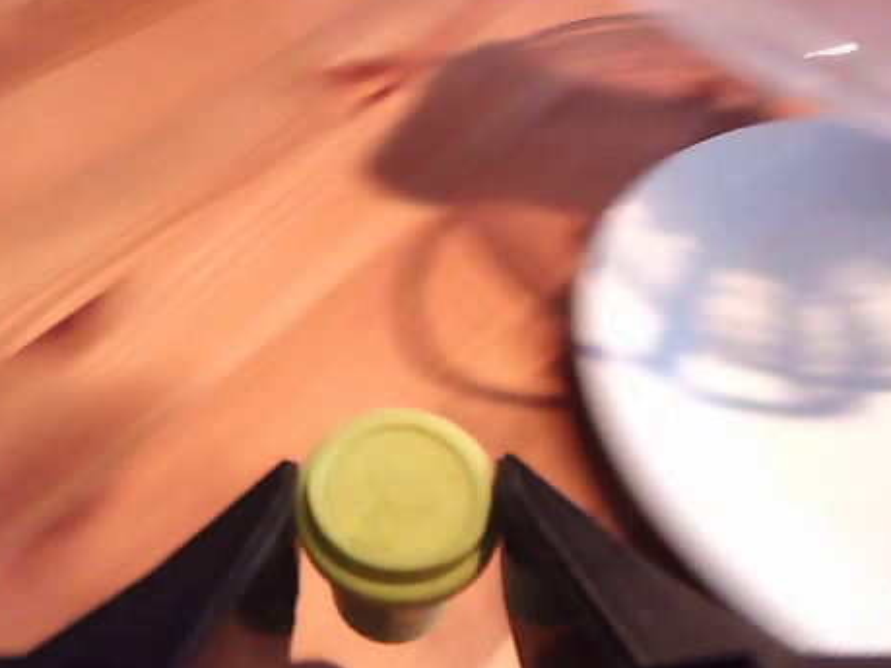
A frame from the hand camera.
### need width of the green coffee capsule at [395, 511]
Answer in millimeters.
28

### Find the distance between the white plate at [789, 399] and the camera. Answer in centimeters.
22.6

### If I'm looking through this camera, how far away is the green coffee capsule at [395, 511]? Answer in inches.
4.8

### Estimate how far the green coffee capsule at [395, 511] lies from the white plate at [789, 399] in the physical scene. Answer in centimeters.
14.7

